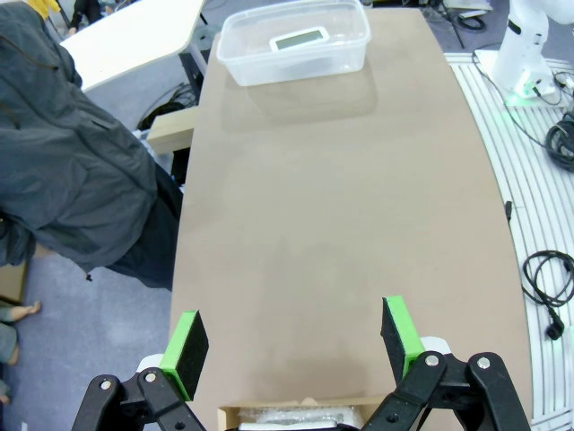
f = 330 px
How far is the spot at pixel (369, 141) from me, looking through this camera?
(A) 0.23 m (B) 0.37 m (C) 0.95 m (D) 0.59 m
D
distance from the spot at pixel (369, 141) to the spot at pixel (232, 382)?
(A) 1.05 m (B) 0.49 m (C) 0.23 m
B
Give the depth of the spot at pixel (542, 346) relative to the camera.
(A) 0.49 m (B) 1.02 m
A
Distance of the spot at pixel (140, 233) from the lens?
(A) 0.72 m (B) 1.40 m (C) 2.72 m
A
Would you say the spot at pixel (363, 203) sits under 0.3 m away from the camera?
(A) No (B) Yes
A
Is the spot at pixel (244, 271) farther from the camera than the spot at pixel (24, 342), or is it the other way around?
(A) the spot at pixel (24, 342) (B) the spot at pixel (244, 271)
A
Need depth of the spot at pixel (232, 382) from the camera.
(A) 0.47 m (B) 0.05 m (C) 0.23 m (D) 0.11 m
A
